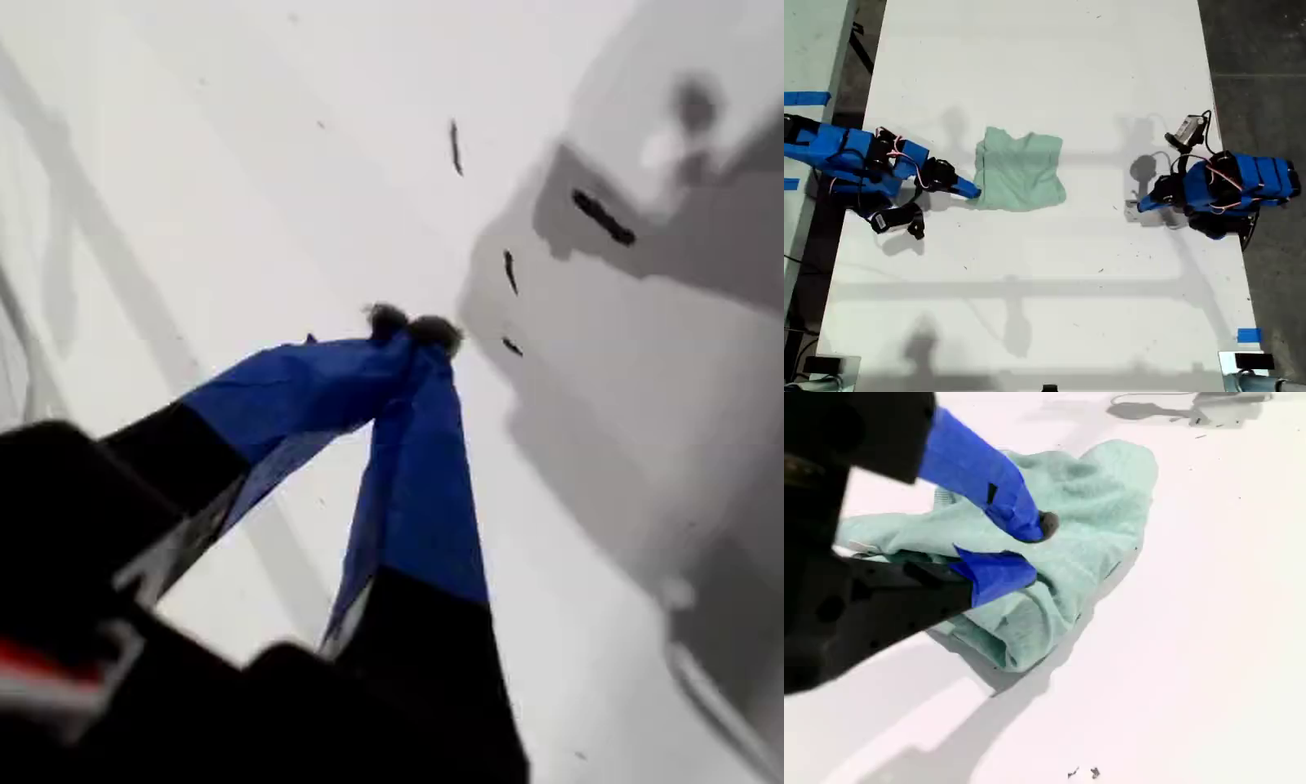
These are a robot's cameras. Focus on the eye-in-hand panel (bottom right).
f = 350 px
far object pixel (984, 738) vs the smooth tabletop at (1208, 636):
the smooth tabletop at (1208, 636)
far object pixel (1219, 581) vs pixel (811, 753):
pixel (1219, 581)
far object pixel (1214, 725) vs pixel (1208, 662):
pixel (1208, 662)
